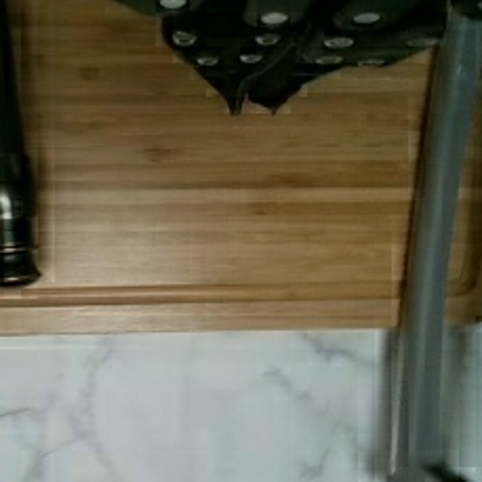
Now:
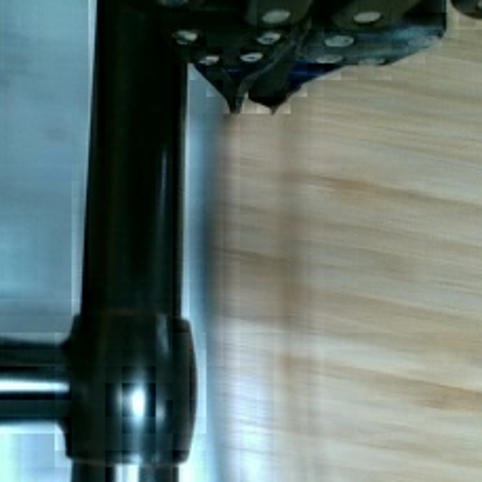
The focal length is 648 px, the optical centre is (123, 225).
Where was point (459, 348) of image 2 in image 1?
out of view
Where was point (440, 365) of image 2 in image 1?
out of view
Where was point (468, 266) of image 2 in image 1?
out of view
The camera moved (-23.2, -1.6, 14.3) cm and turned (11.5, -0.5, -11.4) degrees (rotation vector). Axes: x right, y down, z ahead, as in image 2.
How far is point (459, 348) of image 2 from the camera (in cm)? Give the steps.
In image 1: out of view, so can't triangulate
Estimated depth ≈ 20.2 cm
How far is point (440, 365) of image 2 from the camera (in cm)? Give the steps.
In image 1: out of view, so can't triangulate
Estimated depth ≈ 20.0 cm
